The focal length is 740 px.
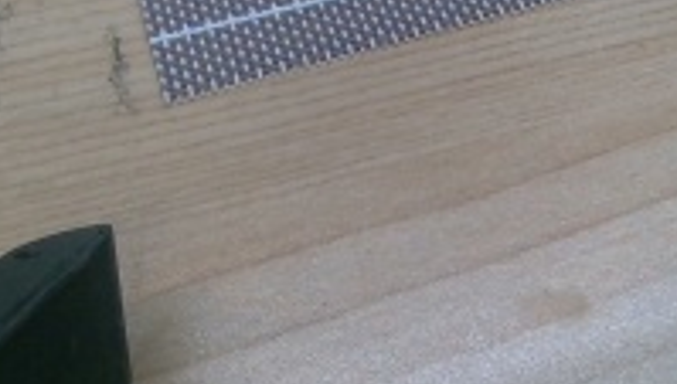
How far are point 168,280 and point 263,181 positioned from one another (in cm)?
2.0

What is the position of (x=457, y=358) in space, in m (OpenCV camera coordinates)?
(0.016, 0.023, 0.099)

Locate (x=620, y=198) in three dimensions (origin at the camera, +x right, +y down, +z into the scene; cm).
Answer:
(4.3, 0.1, 10.8)

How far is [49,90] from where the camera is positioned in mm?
124

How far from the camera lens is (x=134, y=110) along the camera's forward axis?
0.398 feet

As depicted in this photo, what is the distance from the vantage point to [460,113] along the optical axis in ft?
0.384

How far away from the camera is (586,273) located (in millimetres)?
103

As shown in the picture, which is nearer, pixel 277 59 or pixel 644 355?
pixel 644 355

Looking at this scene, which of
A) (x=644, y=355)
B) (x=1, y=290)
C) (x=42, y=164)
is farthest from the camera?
(x=42, y=164)

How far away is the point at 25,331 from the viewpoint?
0.222 ft

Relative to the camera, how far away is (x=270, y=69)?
0.123m

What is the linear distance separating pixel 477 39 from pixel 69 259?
0.252 ft

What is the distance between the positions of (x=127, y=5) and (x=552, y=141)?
77 mm

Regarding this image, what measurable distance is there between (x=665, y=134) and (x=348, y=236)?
5.2 centimetres

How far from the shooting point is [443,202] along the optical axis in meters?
0.110

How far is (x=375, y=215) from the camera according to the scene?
110mm

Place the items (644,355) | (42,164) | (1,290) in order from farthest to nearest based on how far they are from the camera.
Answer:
(42,164)
(644,355)
(1,290)

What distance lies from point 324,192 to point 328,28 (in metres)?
0.031

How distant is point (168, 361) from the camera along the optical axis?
102mm

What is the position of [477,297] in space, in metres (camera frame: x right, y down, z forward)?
(0.020, 0.015, 0.103)

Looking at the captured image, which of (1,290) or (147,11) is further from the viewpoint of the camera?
(147,11)

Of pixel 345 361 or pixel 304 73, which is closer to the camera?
pixel 345 361

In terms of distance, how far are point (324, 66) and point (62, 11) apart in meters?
0.048
